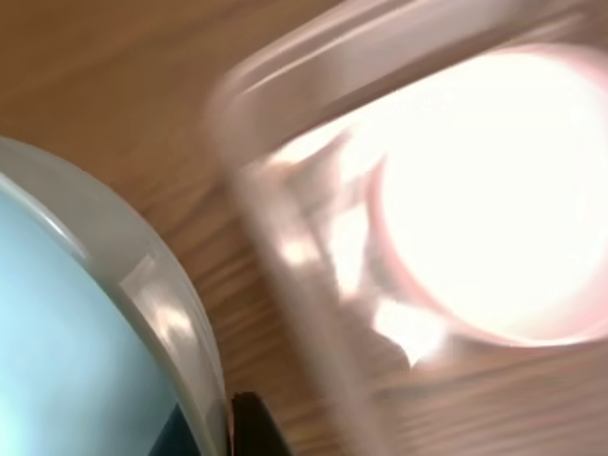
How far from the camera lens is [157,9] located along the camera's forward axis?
0.953 feet

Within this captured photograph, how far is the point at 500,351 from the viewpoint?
0.920ft

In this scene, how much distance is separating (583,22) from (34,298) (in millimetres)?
273

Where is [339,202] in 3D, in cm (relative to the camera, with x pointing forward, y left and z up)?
(28.5, -1.6, 1.3)

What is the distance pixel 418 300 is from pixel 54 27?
23.3 cm

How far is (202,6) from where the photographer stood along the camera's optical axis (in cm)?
29.0

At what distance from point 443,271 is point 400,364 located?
0.048m

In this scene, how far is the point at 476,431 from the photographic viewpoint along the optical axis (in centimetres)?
28.0

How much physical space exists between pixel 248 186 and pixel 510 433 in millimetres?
166

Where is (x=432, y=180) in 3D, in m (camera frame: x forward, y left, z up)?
(0.283, -0.059, 0.023)

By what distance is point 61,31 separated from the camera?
0.955ft

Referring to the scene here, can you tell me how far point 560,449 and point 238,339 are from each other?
153 millimetres

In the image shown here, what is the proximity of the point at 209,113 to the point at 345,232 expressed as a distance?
9.0cm

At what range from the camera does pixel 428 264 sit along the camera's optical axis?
0.282m

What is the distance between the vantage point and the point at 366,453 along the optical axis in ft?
0.920

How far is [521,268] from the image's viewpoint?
280 millimetres

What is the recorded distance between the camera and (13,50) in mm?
292

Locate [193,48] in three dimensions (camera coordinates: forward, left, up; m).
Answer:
(0.289, 0.057, 0.092)
